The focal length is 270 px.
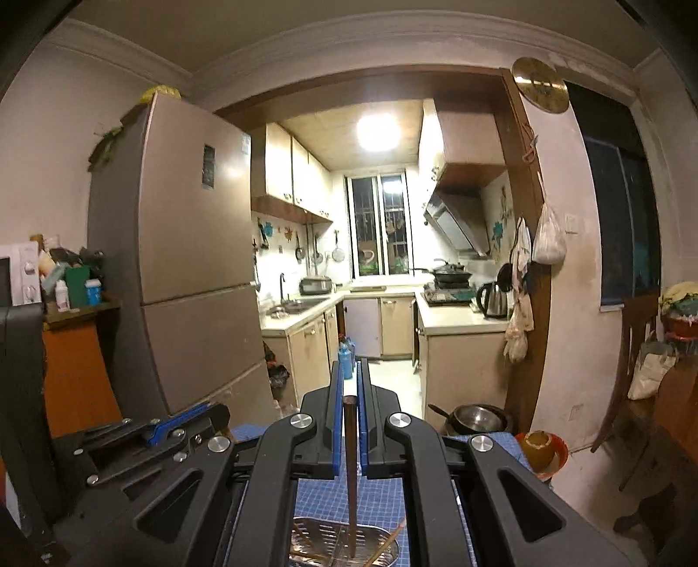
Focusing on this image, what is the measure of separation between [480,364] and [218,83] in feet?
7.671

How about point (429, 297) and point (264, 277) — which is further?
point (264, 277)

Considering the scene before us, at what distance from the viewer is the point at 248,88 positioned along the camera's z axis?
1110 millimetres

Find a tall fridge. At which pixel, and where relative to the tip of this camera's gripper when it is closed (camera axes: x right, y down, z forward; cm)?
(192, 271), offset (-51.3, -12.2, 64.9)

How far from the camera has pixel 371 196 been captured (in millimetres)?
3305

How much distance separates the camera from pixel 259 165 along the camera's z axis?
5.379ft

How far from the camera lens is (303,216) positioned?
2.695 metres

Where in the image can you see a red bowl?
[560,451]

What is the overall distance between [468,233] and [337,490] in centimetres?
186.5

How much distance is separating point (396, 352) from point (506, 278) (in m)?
1.949

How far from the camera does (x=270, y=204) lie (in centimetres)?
200.3

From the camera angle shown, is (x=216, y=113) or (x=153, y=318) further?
(x=216, y=113)

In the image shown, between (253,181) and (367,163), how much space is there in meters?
1.839

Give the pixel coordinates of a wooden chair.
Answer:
(628, 345)

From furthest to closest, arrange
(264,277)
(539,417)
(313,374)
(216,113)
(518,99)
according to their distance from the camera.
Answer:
(264,277) → (313,374) → (216,113) → (539,417) → (518,99)

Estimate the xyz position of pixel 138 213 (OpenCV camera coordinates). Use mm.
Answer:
(-591, -236, 560)

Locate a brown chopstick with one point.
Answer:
(350, 471)

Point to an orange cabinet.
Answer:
[79,380]

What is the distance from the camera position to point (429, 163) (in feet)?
5.987

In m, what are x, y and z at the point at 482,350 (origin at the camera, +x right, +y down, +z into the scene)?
(0.739, 0.290, 1.323)

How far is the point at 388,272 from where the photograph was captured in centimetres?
342.7

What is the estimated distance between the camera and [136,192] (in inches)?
21.98
